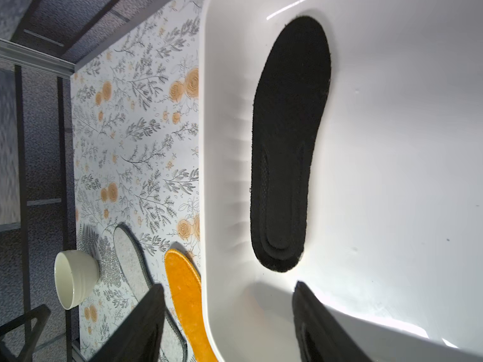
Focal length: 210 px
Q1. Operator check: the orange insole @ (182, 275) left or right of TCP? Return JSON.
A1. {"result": "left"}

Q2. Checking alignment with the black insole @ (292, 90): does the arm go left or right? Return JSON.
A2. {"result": "right"}

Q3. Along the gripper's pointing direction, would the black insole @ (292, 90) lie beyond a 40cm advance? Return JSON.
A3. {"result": false}

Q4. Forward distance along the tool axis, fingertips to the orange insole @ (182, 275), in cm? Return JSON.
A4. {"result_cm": 16}

